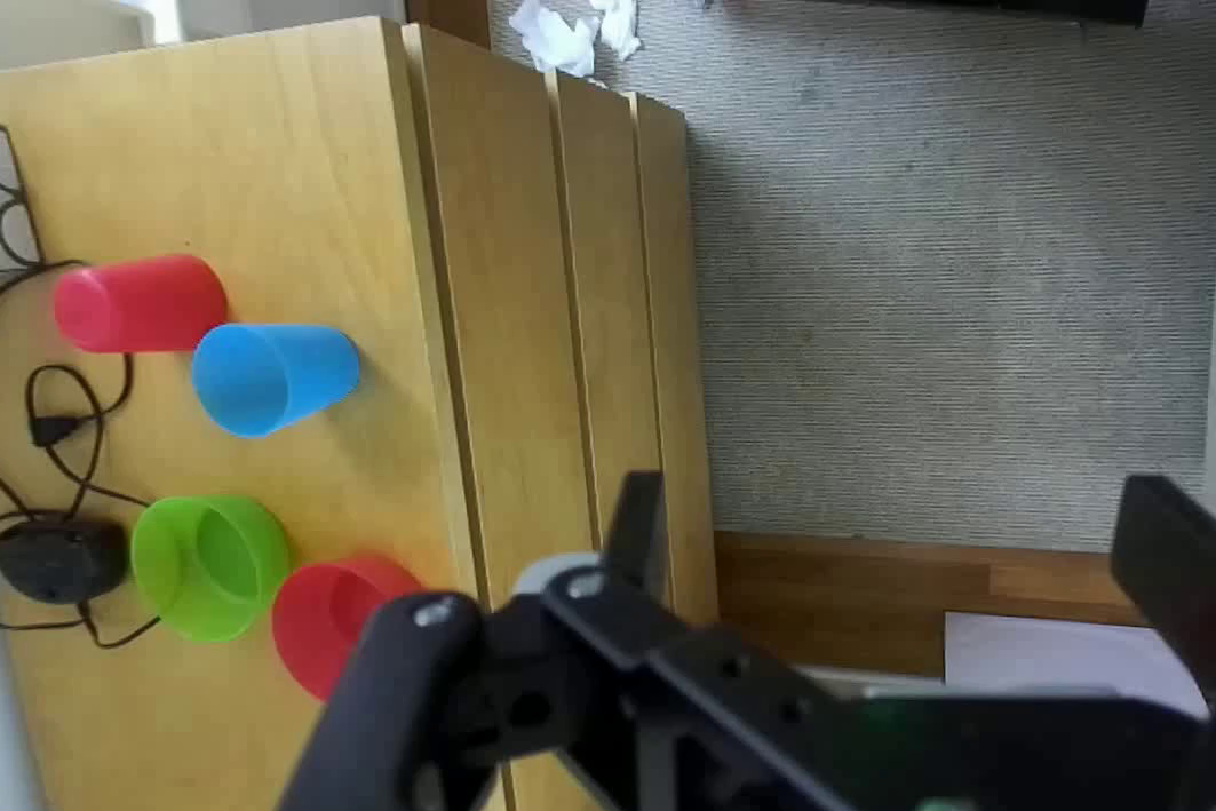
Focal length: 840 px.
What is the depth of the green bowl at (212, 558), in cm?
67.2
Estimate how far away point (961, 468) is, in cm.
131.4
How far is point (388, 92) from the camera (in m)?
0.576
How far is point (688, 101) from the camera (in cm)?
129.4
